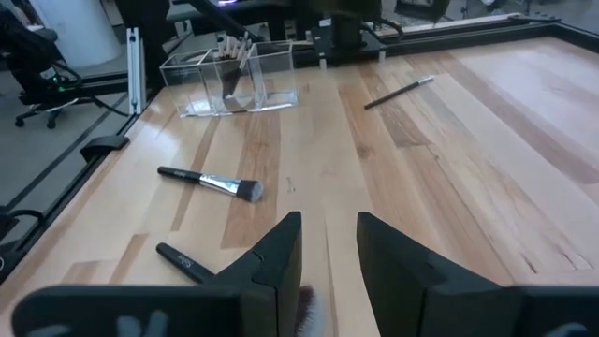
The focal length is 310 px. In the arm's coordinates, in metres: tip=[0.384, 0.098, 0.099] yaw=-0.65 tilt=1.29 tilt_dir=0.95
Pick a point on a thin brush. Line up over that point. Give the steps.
Thin brush: at (398, 92)
Spot straight below the gripper: below the image
Error right in the image ≈ 0.119 m
Error up in the image ≈ 0.339 m
Image right, in the arm's axes = (cos(yaw), sin(yaw)) = (cos(-0.65), sin(-0.65)) = (0.796, -0.605)
Image up, in the arm's axes = (-sin(yaw), cos(yaw)) = (0.605, 0.796)
Move = error right · image right + error up · image up = 0.119 · (0.796, -0.605) + 0.339 · (0.605, 0.796) = (0.300, 0.198) m
Goal = tip + move = (0.384, 0.098) + (0.300, 0.198) = (0.684, 0.296) m
Length of the move = √(0.300² + 0.198²) = 0.359 m
Lined up to begin with (within 0.02 m)? 0.359 ≥ 0.02, so no
